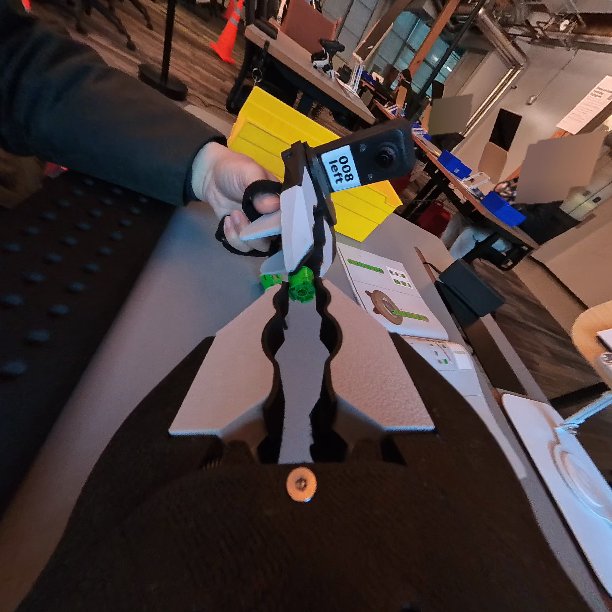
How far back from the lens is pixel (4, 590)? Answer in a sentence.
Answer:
From where the picture was taken, pixel (4, 590) is about 0.113 meters away.
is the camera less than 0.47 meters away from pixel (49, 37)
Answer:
Yes.
